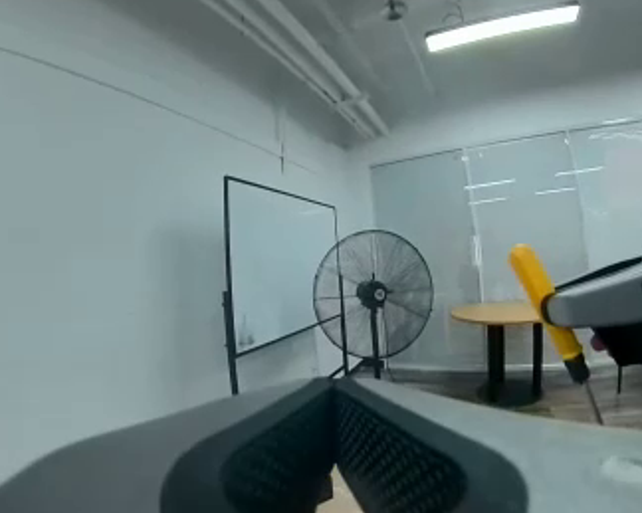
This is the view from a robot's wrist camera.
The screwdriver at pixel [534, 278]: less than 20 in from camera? yes
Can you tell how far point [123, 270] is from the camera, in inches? approx. 43.9 in
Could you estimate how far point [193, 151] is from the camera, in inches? approx. 56.5 in
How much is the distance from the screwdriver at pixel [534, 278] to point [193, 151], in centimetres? approx. 159.7 cm
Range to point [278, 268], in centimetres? approx. 158.9 cm
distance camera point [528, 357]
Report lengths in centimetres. approx. 231.6 cm
